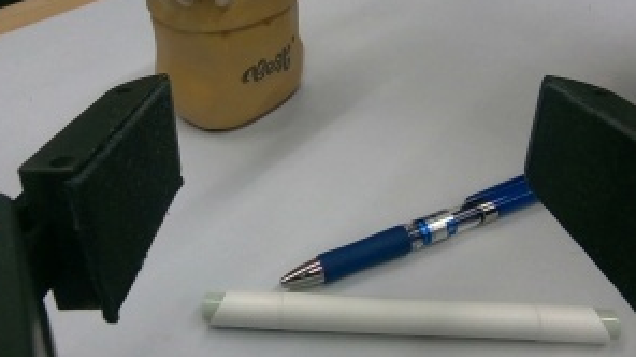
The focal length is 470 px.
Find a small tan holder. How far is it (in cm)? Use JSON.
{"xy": [235, 46], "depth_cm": 22.8}
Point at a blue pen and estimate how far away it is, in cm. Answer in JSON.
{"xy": [413, 239], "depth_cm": 19.2}
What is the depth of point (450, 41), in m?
0.329
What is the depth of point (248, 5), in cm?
22.1
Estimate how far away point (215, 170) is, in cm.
23.6
